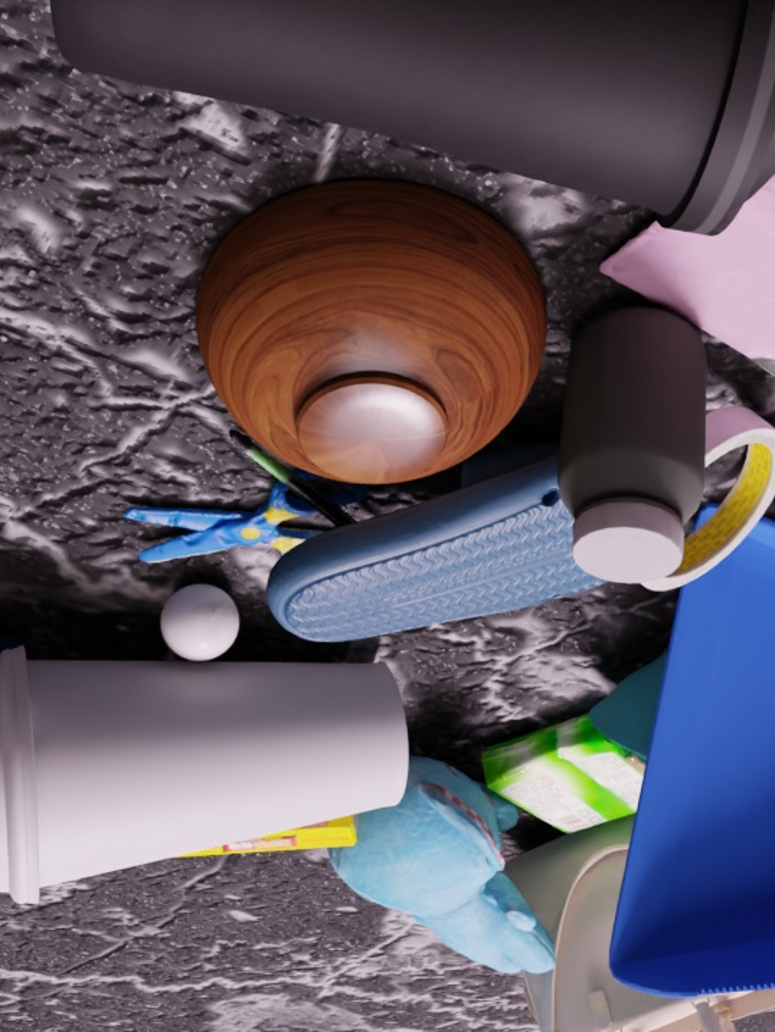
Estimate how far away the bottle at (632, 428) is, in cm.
54.4
